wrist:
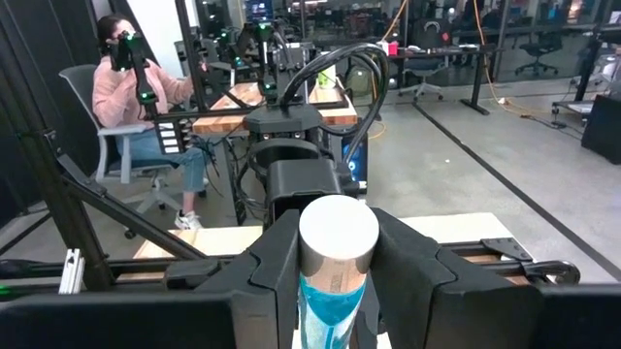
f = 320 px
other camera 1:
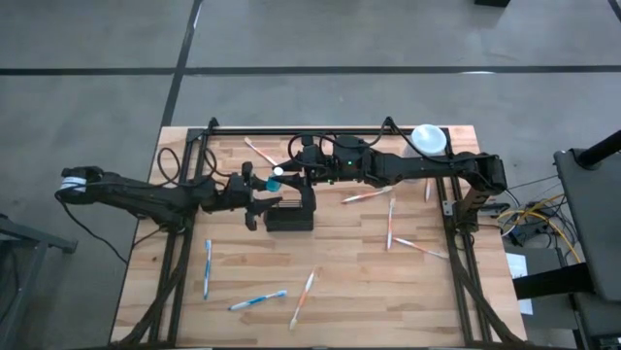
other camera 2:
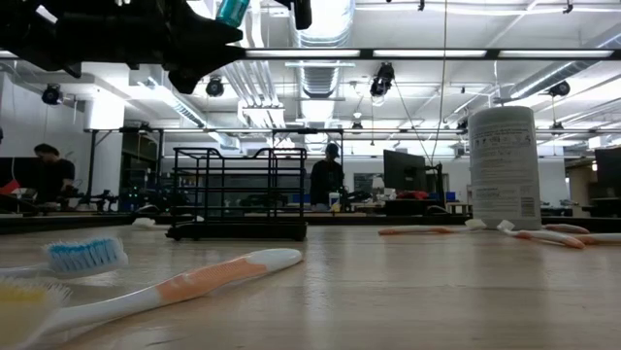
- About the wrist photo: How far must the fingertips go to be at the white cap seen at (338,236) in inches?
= 0.7
